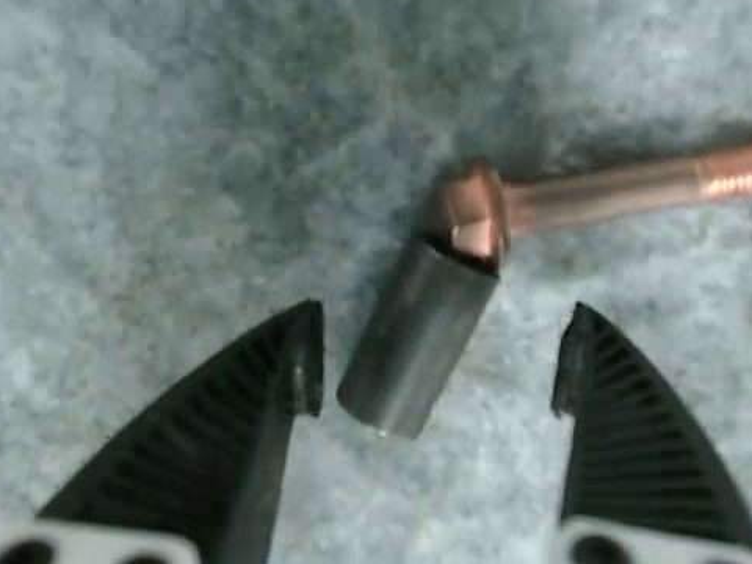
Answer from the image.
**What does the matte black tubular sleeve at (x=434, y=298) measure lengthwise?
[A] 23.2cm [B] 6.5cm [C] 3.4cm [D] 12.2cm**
C

